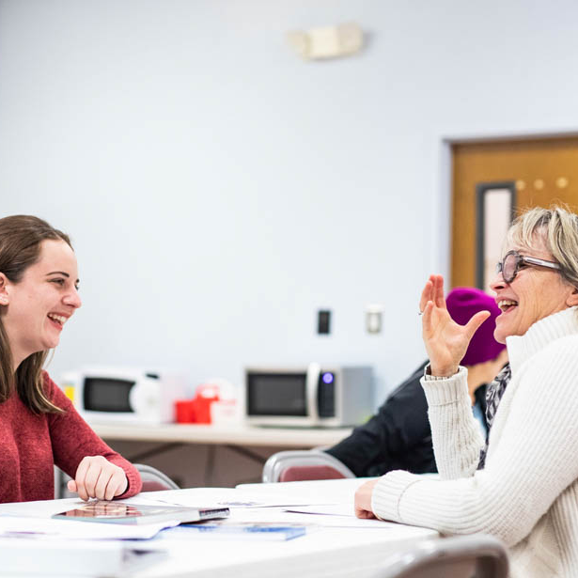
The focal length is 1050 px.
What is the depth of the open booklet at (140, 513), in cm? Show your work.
Endpoints: (70, 509), (221, 518)
True span: about 21.3 cm
Apparent span = sqrt((221 - 70)^2 + (518 - 509)^2) = 151 px
Distance from the camera = focal length * true span / apparent span = 1050 * 21.3 / 151 = 148.1 cm
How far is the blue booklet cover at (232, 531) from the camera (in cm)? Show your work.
Endpoints: (164, 530), (306, 532)
True span: about 17.9 cm
Apparent span = sqrt((306 - 164)^2 + (532 - 530)^2) = 142 px
Distance from the camera = focal length * true span / apparent span = 1050 * 17.9 / 142 = 132.4 cm
